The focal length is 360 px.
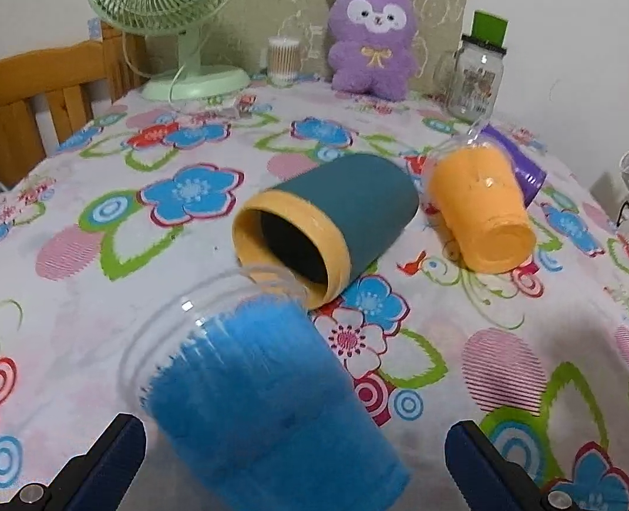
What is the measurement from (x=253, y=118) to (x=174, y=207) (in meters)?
0.201

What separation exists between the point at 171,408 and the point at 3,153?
93.8 cm

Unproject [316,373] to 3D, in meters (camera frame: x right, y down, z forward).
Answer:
(0.001, 0.033, 0.097)

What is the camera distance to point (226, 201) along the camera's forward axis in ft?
0.870

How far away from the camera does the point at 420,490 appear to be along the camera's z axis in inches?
4.83

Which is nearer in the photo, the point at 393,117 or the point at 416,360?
the point at 416,360

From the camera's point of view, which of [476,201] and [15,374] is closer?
[15,374]

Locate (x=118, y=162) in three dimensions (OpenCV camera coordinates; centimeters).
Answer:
(-18.9, -9.8, 31.2)

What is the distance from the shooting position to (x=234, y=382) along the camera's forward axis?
0.089m

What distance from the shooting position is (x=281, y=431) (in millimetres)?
86

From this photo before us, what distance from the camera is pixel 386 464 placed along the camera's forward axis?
9.1cm

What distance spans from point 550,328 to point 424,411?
0.120 m

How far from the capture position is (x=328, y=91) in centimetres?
52.7

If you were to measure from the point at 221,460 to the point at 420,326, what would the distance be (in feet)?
0.451

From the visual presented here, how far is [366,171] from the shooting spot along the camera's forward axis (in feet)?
0.681

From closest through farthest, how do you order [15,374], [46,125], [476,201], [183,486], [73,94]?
[183,486], [15,374], [476,201], [73,94], [46,125]

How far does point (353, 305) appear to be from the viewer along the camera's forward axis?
0.650 ft

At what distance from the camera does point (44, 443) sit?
11.5 centimetres

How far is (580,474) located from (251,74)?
2.287ft

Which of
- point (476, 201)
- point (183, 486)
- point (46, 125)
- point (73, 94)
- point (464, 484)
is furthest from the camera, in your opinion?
point (46, 125)

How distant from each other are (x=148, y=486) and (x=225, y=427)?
0.070m

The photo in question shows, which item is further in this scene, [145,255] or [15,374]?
[145,255]

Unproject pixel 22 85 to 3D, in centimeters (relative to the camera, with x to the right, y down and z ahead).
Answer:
(-59.4, -39.7, 51.4)
